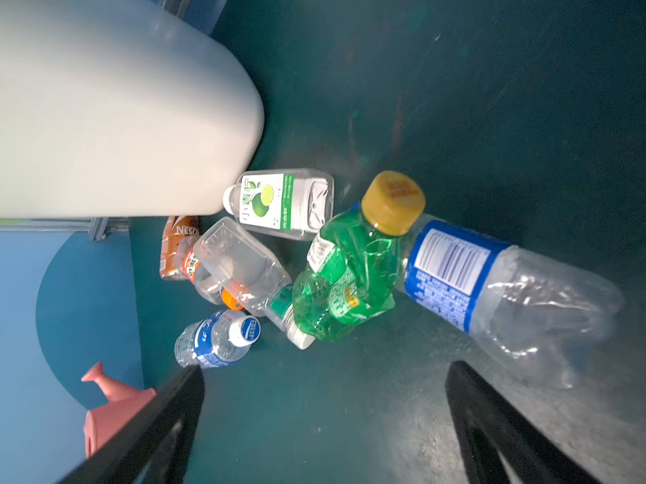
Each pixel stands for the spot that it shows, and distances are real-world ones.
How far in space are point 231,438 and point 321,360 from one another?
237 mm

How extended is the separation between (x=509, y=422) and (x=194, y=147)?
32.7 centimetres

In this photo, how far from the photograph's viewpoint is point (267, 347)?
353 mm

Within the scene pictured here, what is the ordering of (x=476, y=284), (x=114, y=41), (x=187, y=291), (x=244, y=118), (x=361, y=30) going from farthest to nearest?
(x=187, y=291) → (x=244, y=118) → (x=361, y=30) → (x=114, y=41) → (x=476, y=284)

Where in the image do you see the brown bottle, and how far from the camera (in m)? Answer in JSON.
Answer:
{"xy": [175, 255], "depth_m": 0.401}

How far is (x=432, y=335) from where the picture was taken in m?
0.213

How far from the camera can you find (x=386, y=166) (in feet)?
0.774

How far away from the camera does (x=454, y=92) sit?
0.197 m

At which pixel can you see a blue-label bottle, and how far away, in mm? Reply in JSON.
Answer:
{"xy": [474, 289], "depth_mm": 142}

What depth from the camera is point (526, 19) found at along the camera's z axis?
0.545 feet

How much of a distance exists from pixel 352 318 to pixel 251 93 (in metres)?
0.287

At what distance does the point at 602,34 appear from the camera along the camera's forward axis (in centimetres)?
14.5

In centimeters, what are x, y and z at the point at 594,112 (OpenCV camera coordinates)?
(15.0, -6.7, 14.9)

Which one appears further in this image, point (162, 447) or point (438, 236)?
point (438, 236)

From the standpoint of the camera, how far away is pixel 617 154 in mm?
144

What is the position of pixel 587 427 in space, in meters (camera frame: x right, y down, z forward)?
(0.144, 0.094, 0.157)

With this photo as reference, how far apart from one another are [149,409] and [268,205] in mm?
222

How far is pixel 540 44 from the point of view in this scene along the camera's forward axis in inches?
6.39

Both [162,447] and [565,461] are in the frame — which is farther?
[162,447]
